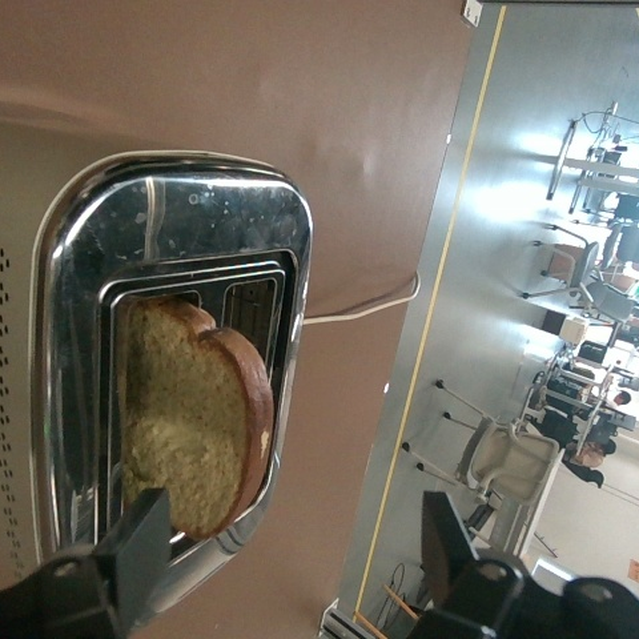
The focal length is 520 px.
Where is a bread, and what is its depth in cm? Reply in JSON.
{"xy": [200, 416], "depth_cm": 22.2}
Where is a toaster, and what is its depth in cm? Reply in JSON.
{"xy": [45, 225], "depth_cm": 18.1}
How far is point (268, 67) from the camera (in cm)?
46.1
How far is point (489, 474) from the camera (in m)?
3.093
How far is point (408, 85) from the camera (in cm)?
65.7
